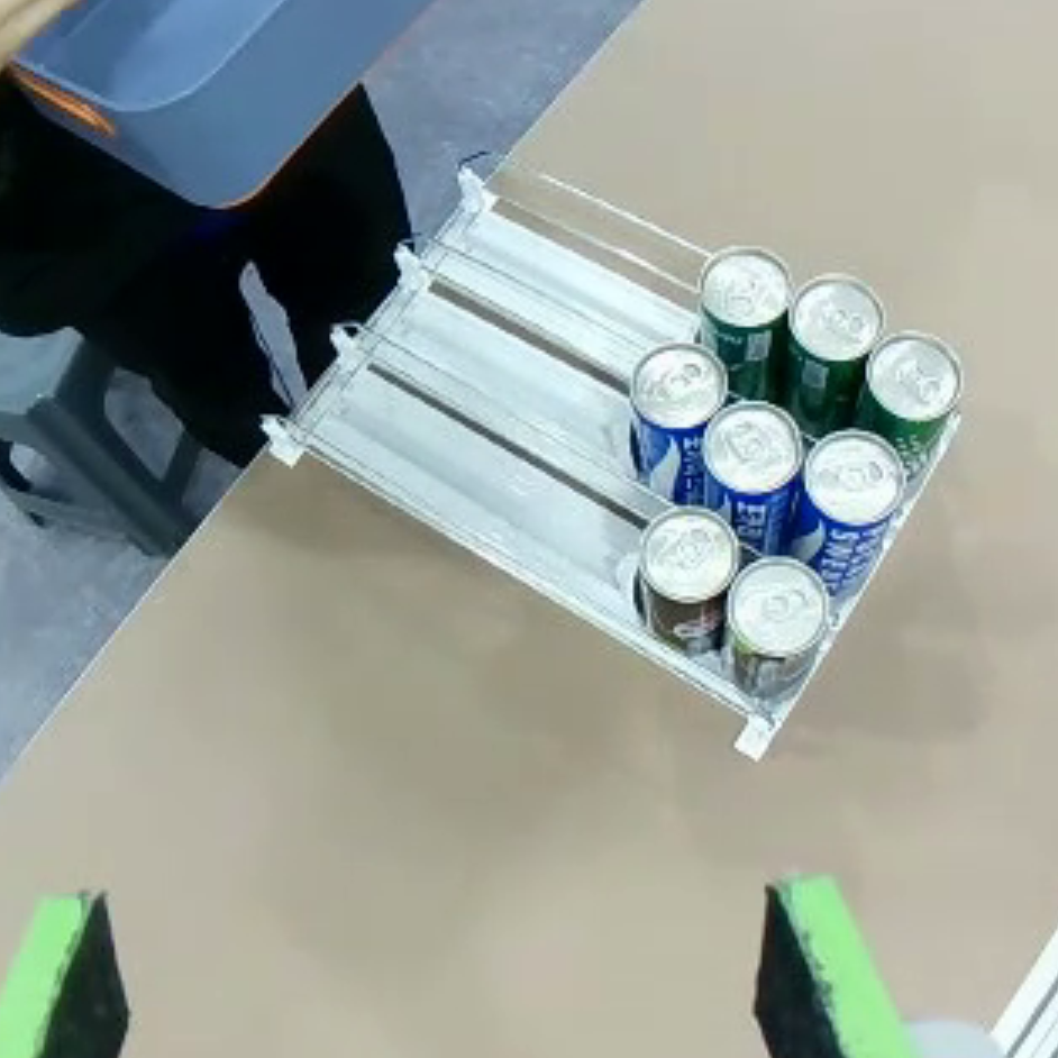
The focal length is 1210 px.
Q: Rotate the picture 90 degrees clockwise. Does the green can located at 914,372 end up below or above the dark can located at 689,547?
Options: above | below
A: below
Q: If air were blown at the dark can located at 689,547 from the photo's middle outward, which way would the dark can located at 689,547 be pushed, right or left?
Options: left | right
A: right
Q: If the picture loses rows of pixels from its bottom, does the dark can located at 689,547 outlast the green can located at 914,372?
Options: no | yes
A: no
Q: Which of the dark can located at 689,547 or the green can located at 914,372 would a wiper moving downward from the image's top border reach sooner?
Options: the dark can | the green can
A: the green can
